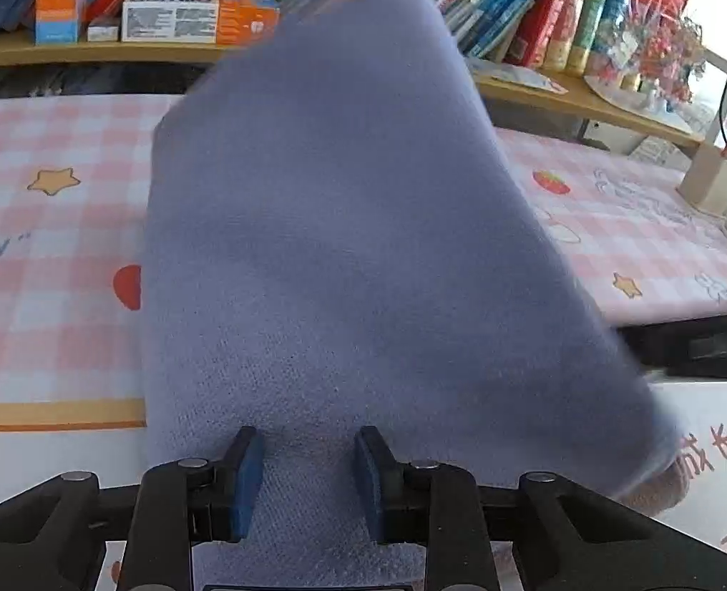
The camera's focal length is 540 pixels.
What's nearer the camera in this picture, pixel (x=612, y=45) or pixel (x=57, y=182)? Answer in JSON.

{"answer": "pixel (x=57, y=182)"}

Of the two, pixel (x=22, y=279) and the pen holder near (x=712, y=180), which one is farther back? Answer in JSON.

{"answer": "pen holder near (x=712, y=180)"}

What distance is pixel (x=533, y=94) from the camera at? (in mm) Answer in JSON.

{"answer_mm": 547}

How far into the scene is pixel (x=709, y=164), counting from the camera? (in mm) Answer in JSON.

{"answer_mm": 520}

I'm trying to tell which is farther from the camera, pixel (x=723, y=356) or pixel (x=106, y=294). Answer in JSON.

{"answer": "pixel (x=106, y=294)"}

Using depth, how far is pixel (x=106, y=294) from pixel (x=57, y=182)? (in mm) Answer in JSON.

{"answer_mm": 120}

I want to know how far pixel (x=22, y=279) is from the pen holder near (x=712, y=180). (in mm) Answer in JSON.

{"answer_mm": 660}

